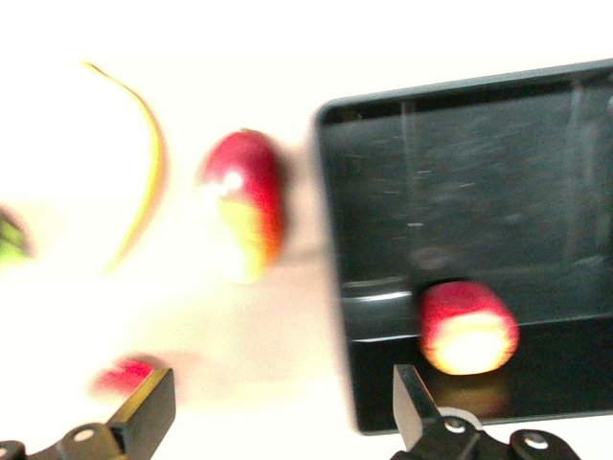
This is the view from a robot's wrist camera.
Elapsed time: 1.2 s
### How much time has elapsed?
1.2 s

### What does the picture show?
A gripper's two dark jaws are over a bright white surface with several pieces of fruit and a black tray holding one red and yellow fruit.

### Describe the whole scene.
A black tray sits on the right of a very bright, overexposed surface, with a red and yellow fruit inside it. To the left are a curved yellow banana, a red and yellow mango-like fruit, and partly visible red and green items. Two dark gripper jaws reach in from the bottom edge.

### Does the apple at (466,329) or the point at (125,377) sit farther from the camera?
Given the apple at (466,329) and the point at (125,377), the farther one from the lens is the point at (125,377).

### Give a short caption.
Gripper above fruit and a black tray

